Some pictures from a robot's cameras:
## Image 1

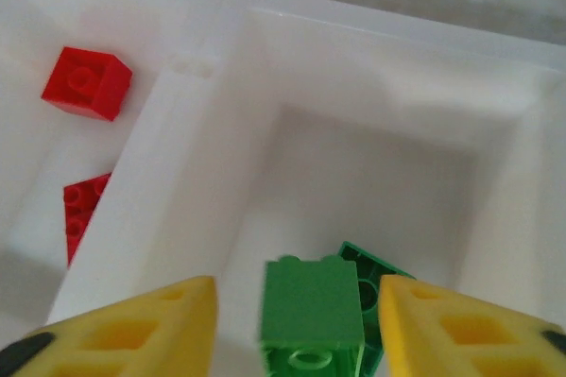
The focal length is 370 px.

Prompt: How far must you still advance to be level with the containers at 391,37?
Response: 5.2 cm.

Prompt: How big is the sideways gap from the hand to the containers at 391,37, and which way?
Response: My estimate is 2.9 cm right.

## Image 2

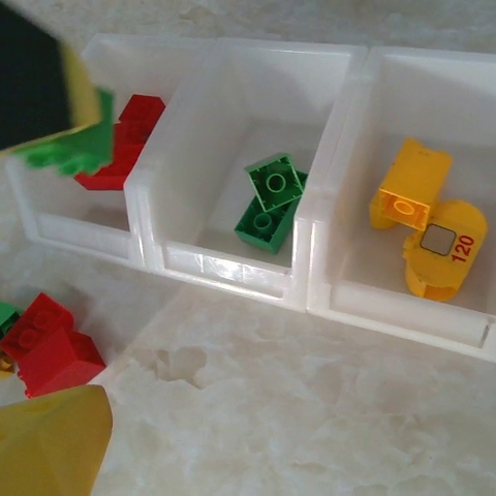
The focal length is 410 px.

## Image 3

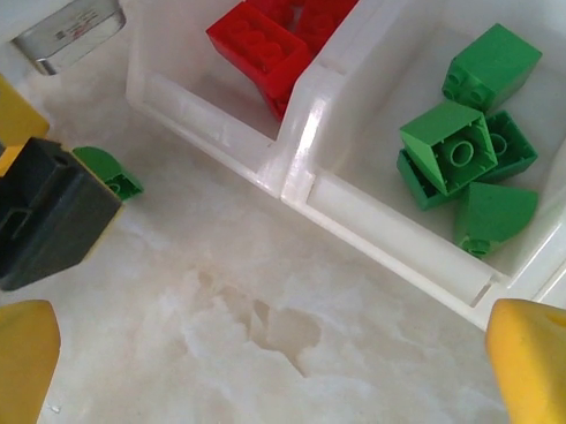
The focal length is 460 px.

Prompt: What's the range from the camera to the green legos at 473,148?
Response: Roughly 22.4 cm.

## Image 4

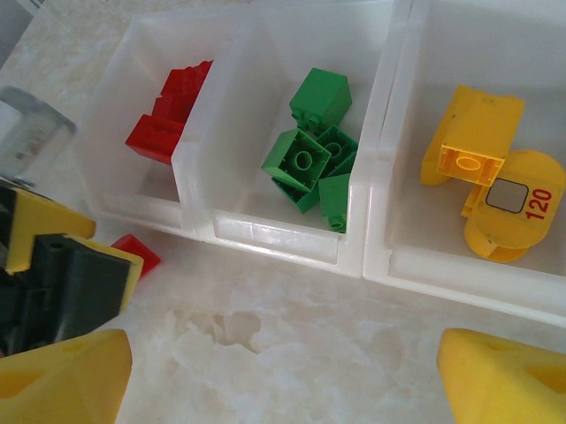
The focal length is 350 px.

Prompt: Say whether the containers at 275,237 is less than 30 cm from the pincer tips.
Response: Yes

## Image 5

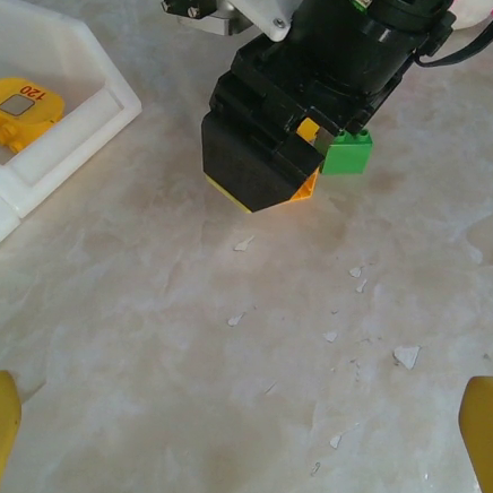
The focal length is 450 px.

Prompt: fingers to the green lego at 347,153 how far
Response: The gap is 24.7 cm.

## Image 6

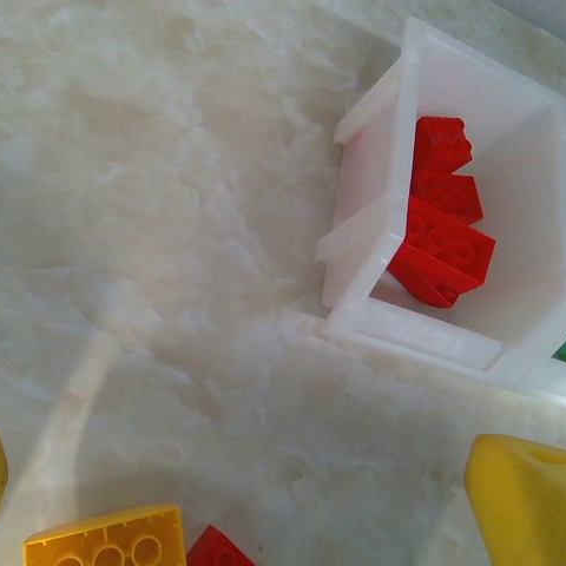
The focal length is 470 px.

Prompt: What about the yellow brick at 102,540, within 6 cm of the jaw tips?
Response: No

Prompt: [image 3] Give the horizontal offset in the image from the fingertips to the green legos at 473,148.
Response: I'd say 10.0 cm right.

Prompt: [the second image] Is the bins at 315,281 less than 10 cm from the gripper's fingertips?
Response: No

